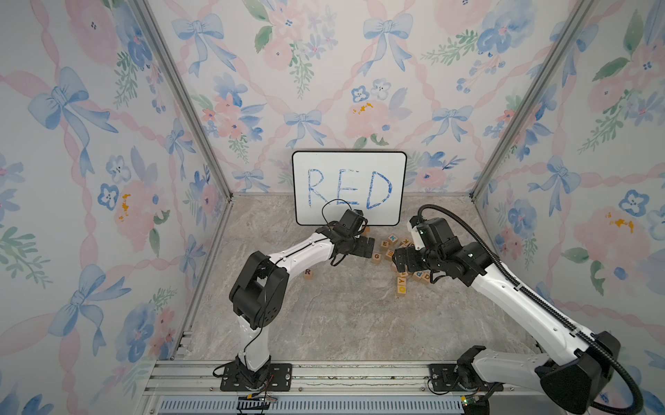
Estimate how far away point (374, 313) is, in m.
0.884
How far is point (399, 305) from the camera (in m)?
0.903
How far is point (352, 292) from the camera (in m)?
0.934
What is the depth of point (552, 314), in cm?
43.6
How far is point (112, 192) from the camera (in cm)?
61.0
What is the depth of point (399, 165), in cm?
94.9
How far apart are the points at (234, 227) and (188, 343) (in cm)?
46.9
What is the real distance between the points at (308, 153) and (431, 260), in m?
0.569
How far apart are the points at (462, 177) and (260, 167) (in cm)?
92.3
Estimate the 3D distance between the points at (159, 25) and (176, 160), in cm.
38.8
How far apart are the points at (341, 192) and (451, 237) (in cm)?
50.6
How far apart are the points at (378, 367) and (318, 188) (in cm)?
63.8
